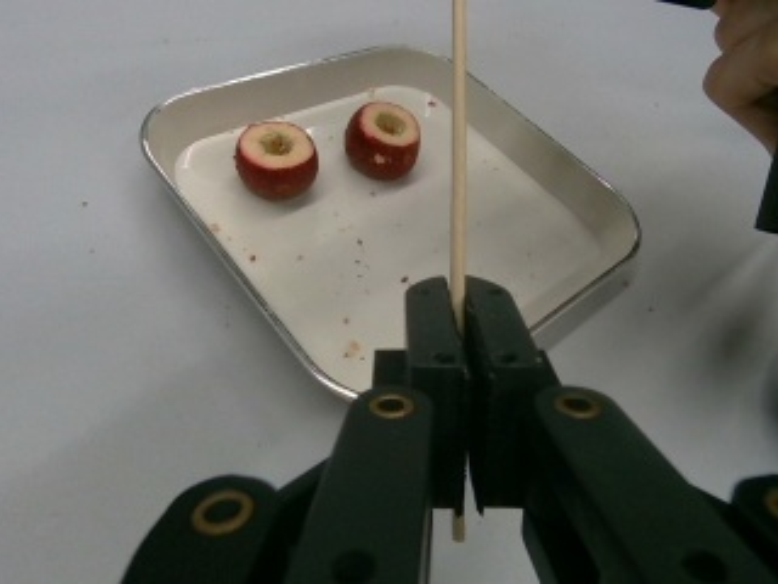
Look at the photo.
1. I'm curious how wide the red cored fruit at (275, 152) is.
I'd say 3cm.
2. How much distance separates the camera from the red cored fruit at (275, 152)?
19cm from the camera.
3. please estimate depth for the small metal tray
19cm.
